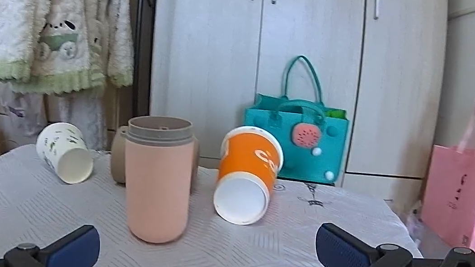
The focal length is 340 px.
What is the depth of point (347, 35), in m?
1.00
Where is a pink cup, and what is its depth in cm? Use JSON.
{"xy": [158, 180], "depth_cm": 28.8}
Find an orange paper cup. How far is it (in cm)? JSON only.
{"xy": [248, 180], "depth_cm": 34.9}
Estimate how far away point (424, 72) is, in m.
0.99
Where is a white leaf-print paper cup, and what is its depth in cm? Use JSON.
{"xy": [65, 157], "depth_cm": 40.4}
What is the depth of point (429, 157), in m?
1.07
